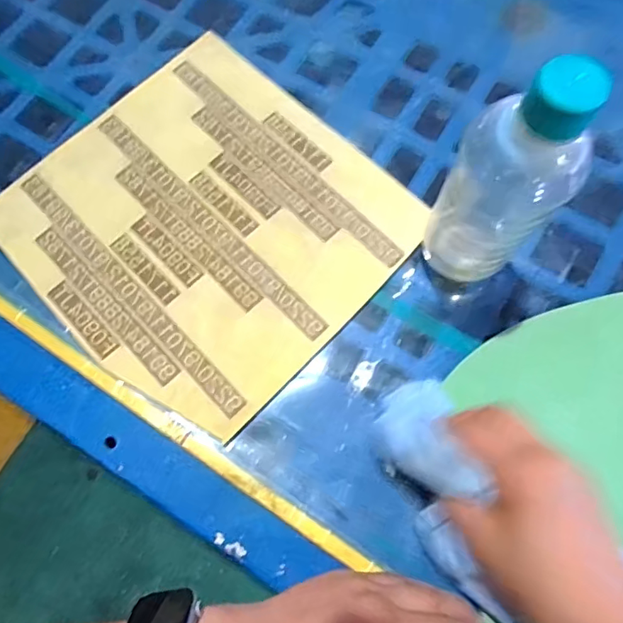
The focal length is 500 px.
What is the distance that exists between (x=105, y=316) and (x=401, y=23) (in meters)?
0.35

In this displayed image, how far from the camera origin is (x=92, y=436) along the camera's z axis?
13.41 inches

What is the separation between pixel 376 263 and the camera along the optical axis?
376 millimetres

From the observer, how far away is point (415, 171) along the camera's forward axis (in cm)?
40.9

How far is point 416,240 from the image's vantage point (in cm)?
37.8

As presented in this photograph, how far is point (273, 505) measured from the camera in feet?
1.07

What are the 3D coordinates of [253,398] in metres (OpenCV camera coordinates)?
(-0.040, 0.060, 0.344)

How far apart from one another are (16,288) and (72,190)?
0.288ft

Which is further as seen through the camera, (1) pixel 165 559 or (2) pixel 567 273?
(1) pixel 165 559

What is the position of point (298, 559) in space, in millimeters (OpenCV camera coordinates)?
(-8, 158, 320)

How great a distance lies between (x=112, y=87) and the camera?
1.398 ft

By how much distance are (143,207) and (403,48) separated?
0.861ft

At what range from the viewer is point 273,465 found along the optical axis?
0.34 m

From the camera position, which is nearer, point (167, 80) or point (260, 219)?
point (260, 219)

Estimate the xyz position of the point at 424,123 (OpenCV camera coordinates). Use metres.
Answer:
(0.094, -0.156, 0.419)

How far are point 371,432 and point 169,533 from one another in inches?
14.98

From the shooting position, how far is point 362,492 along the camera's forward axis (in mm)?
332

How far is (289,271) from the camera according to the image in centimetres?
37.2

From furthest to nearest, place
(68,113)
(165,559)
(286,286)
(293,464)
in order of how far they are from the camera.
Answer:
(165,559), (68,113), (286,286), (293,464)

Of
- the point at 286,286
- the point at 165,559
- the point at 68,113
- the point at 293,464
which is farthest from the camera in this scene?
the point at 165,559

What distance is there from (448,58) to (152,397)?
37.0 centimetres

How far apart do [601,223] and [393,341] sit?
0.18m

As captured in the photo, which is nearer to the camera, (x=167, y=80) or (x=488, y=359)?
(x=488, y=359)
